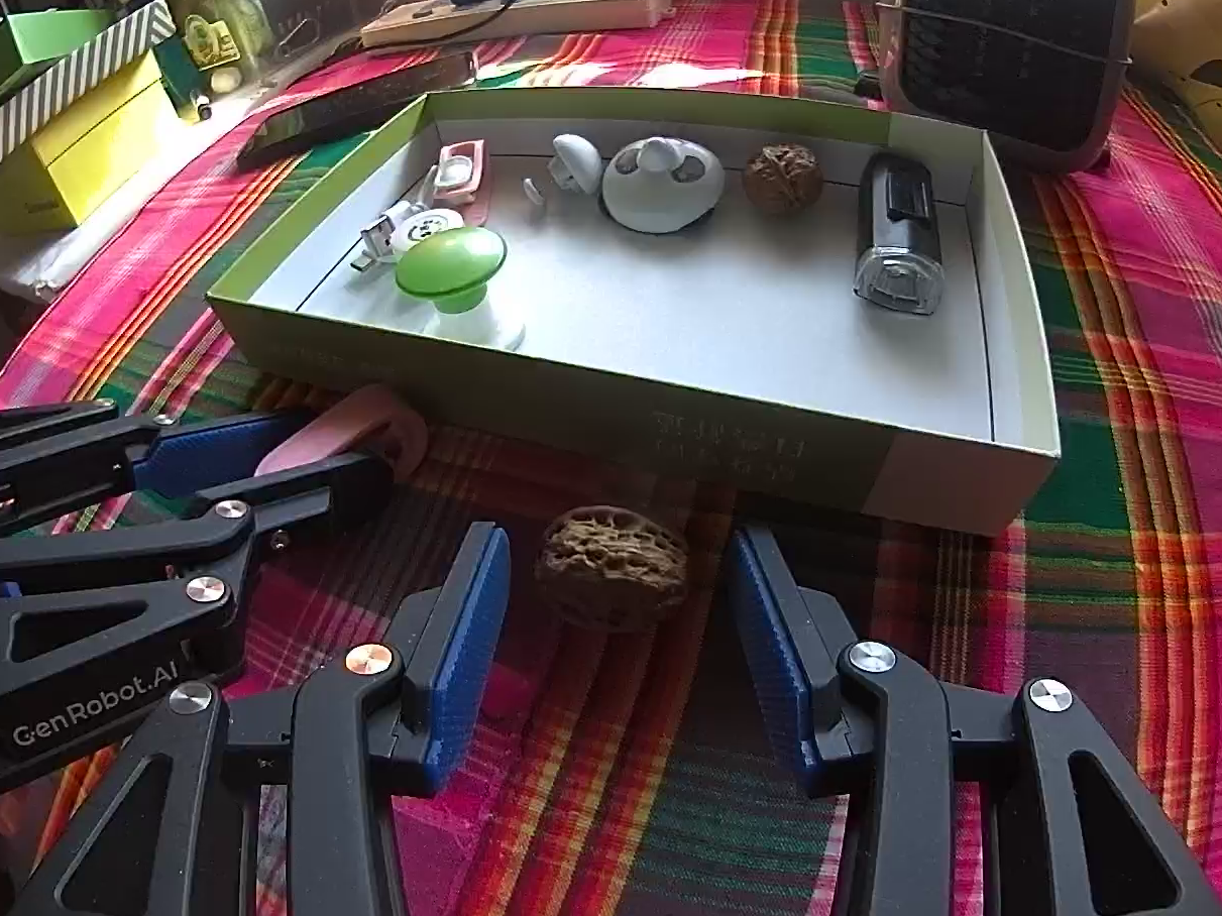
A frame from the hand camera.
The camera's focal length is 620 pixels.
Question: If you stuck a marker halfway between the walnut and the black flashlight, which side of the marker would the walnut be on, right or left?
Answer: left

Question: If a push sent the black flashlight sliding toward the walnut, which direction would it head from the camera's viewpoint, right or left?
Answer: left

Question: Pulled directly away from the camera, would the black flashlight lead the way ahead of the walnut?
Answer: yes

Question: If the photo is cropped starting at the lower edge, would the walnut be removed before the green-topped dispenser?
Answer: yes

